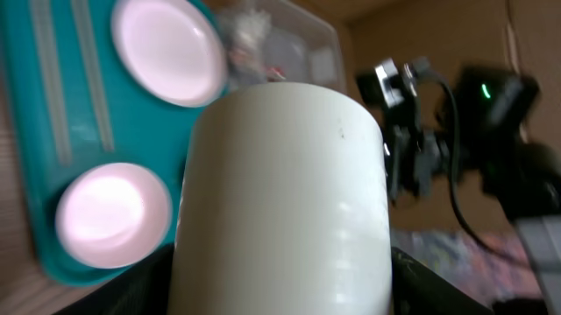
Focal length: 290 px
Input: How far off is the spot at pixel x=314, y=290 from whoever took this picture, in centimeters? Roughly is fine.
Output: 6 centimeters
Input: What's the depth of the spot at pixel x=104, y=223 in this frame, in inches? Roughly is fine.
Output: 14 inches
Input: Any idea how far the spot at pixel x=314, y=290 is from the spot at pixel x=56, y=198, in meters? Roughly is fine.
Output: 0.37 meters
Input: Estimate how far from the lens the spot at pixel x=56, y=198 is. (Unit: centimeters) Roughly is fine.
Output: 32 centimeters
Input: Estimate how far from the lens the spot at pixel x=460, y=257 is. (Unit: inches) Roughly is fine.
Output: 39 inches
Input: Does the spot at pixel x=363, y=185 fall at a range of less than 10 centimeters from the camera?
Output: yep
